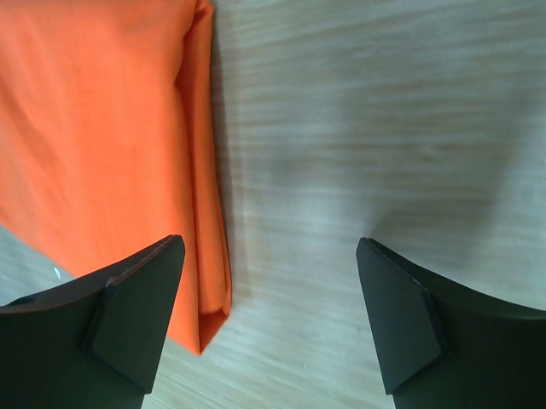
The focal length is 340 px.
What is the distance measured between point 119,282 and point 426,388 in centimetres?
8.4

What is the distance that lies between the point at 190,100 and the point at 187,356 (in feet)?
0.776

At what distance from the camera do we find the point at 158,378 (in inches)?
14.16

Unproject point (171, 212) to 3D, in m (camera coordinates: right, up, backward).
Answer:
(-0.057, -0.005, -0.185)

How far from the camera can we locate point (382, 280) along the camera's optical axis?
0.116 meters

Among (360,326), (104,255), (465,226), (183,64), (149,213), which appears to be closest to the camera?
(465,226)

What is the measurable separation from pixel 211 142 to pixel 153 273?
0.083 meters

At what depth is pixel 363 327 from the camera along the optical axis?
0.586ft

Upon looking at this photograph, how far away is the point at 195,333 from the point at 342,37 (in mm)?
179

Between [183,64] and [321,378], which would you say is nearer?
[183,64]

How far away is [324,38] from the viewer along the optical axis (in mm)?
128

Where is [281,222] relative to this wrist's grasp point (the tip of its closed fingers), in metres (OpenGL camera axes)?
(0.006, 0.008, -0.029)

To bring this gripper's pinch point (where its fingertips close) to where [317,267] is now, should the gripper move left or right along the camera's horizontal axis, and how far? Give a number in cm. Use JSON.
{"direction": "right", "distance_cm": 2.6}

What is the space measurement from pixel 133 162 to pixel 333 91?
13.0 centimetres

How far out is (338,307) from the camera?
0.598ft

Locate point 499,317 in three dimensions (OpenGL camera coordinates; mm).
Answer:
(39, -20, -58)

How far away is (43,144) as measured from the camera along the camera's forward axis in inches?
10.59

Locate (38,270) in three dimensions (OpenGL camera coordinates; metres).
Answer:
(-0.296, -0.084, -0.416)

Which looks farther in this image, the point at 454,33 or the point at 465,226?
the point at 465,226

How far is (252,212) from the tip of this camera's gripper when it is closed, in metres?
0.040

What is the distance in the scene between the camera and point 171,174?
0.176 m

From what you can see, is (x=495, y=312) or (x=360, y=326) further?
(x=360, y=326)

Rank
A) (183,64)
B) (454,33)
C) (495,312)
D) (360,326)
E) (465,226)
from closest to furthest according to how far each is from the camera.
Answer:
1. (495,312)
2. (454,33)
3. (465,226)
4. (183,64)
5. (360,326)

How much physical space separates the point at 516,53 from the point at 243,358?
0.798 ft

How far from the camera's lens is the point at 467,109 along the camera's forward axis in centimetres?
11.4

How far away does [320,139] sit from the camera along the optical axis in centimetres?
14.7

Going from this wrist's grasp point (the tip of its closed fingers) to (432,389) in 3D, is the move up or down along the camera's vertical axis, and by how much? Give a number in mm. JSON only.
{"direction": "down", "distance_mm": 27}
